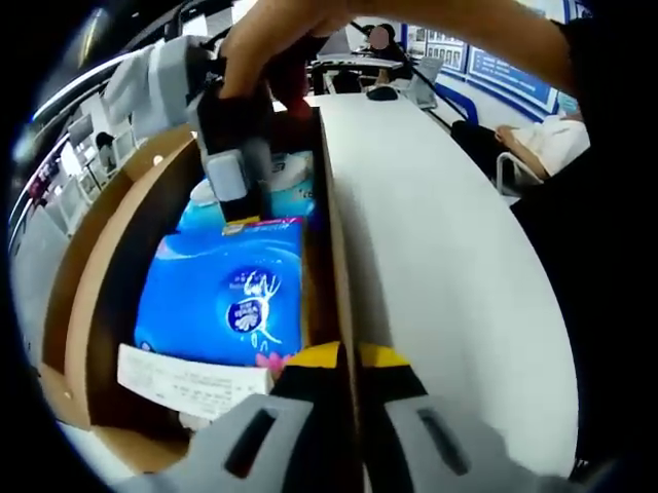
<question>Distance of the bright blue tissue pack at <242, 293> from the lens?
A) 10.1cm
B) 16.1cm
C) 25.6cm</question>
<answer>A</answer>
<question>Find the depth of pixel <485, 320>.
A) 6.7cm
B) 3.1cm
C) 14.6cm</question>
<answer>C</answer>
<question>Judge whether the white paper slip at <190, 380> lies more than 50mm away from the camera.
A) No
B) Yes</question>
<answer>B</answer>
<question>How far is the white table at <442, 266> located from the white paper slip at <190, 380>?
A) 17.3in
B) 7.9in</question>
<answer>B</answer>
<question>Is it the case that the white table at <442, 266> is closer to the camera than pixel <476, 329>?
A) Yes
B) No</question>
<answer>B</answer>
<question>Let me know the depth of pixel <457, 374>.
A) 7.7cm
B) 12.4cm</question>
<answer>B</answer>
